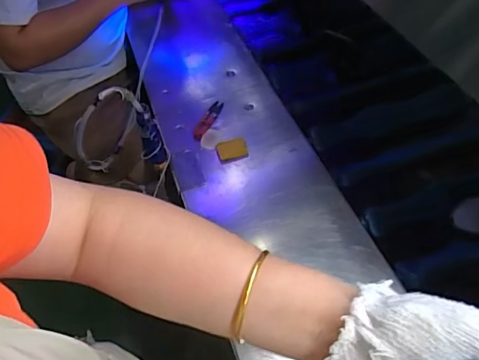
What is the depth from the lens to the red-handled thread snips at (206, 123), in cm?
83.0
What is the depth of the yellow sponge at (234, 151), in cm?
76.9
